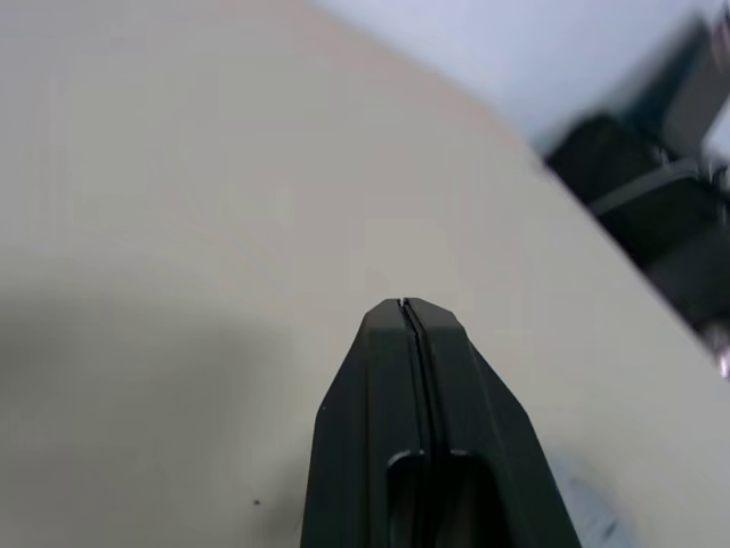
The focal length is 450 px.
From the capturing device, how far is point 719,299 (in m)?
0.816

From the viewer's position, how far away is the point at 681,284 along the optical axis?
0.849 meters

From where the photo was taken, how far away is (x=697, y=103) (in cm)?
86.1

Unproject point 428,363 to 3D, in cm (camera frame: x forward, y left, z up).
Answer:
(7.0, -1.0, -1.4)

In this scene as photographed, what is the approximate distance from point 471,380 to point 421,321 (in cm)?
1.5

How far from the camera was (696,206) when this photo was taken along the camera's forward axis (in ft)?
2.779

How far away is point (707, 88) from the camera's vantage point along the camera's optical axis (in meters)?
0.854

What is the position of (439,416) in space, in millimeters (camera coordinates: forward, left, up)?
(62, -10, -19)

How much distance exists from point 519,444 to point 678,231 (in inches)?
39.22

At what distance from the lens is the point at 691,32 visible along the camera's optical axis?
2.803ft

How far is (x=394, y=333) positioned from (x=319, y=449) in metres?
0.022

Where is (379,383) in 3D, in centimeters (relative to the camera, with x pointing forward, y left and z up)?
(6.6, -0.2, -1.5)

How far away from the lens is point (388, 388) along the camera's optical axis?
2.56 inches

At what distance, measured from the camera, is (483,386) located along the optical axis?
65 millimetres

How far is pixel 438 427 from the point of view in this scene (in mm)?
61
